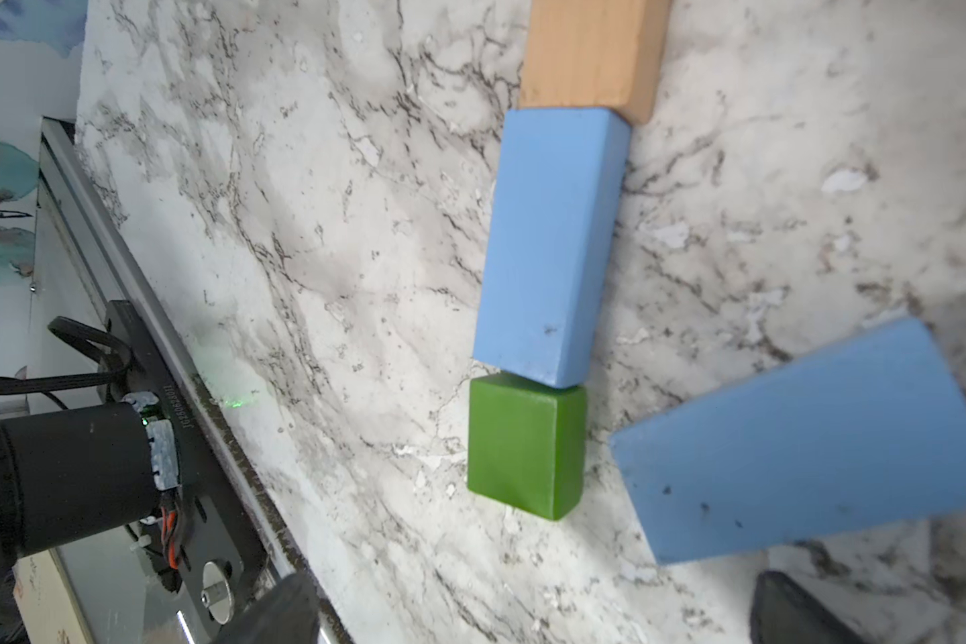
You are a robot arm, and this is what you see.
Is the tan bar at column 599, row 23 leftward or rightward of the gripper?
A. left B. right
B. right

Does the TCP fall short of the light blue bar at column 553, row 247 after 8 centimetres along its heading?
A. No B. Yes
A. No

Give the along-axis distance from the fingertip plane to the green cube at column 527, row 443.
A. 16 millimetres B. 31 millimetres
B. 31 millimetres

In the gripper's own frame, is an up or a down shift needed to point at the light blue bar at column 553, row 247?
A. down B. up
B. up

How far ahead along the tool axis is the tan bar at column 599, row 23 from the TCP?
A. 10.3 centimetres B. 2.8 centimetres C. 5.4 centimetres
C. 5.4 centimetres

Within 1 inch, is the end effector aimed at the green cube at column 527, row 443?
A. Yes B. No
A. Yes

